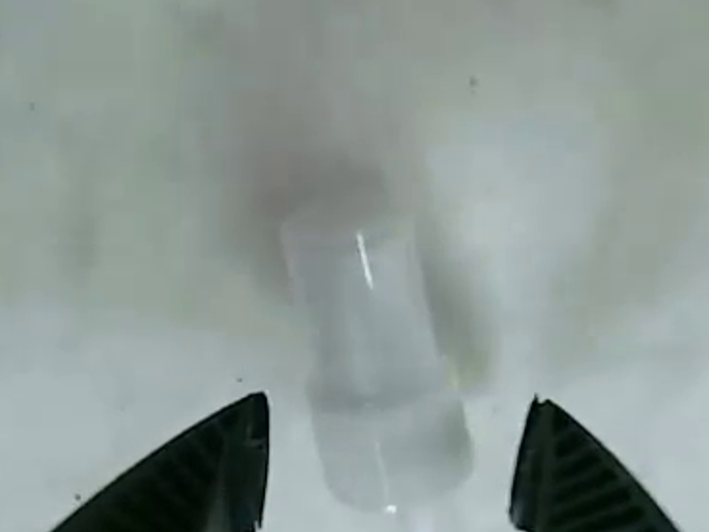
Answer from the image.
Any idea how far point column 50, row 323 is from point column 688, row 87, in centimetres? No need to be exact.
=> 12 centimetres
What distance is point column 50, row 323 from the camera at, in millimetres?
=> 161 millimetres
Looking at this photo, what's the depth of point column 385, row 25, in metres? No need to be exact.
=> 0.13 metres
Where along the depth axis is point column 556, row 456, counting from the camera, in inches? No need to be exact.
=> 5 inches
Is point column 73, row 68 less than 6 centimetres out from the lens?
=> nope
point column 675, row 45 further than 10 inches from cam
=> nope
